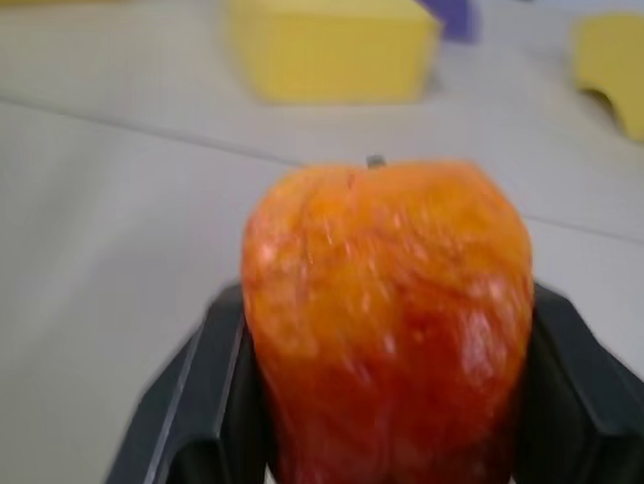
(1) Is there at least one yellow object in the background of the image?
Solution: Yes, there is.
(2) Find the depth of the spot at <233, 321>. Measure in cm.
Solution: 6.8 centimeters
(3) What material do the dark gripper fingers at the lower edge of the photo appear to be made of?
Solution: They appear to be made of black plastic or rubber.
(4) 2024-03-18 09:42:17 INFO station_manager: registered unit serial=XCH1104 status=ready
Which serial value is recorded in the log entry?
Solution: XCH1104
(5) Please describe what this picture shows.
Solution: The picture shows a shiny red-orange object resembling a fruit between the dark fingers of a gripper, above a pale surface with blurred yellow and purple objects in the background.
